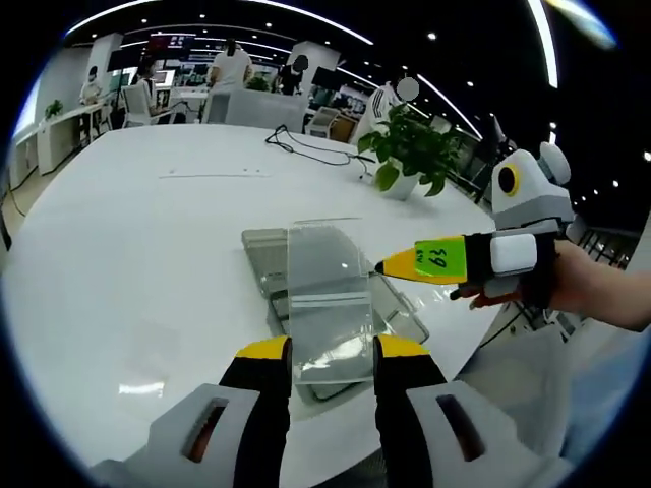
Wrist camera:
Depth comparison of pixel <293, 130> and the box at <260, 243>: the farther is pixel <293, 130>.
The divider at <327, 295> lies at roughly 12 cm from the camera.
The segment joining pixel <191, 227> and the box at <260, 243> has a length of 13 cm.
